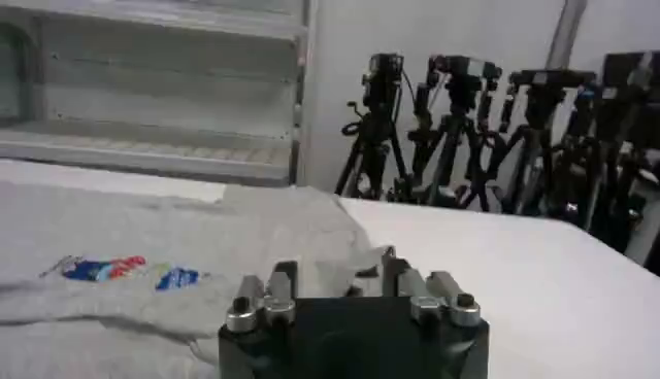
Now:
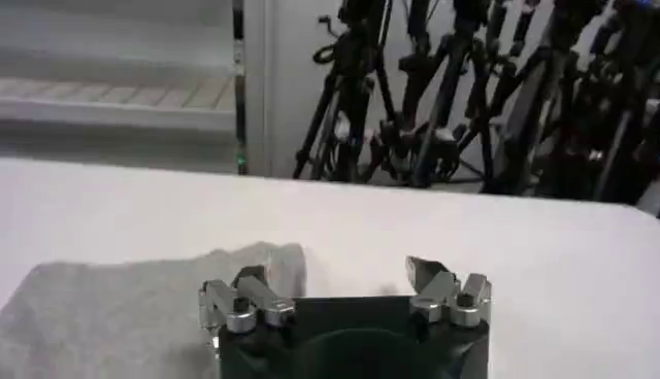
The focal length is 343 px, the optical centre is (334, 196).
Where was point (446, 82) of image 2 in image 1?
[445, 150]
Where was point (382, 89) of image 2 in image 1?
[395, 153]
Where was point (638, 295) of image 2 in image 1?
[540, 255]
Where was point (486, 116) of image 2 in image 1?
[482, 179]
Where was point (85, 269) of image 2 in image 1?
[234, 222]
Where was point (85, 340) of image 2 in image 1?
[246, 243]
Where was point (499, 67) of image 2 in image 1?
[491, 140]
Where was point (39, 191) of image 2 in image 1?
[195, 191]
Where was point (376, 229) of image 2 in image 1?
[387, 219]
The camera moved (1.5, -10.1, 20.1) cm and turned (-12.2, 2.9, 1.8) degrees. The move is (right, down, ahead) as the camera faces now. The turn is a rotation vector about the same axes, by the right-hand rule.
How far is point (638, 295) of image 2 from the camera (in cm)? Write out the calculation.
Same point in image 1: (540, 255)
Lens distortion: small
With the camera's turn undone = (540, 255) rotated by (12.2, -2.9, -1.8) degrees = (515, 175)
Disparity in x = 515 - 638 = -123 px
Pixels from centre = 515 - 334 = 181 px
Depth = (focal length * move right - pixels from centre * move ahead) / disparity = (343 * 1.5 - 181 * 20.1) / (-123) = (514.5 - 3638.1) / (-123) = -3123.6 / (-123) = 25.4 cm
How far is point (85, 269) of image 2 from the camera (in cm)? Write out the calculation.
Same point in image 1: (234, 222)
Lens distortion: small
With the camera's turn undone = (234, 222) rotated by (12.2, -2.9, -1.8) degrees = (214, 152)
Disparity in x = 214 - 85 = 129 px
Pixels from centre = 214 - 334 = -120 px
Depth = (focal length * move right - pixels from centre * move ahead) / disparity = (343 * 1.5 - (-120) * 20.1) / 129 = (514.5 - (-2412)) / 129 = 2926.5 / 129 = 22.7 cm
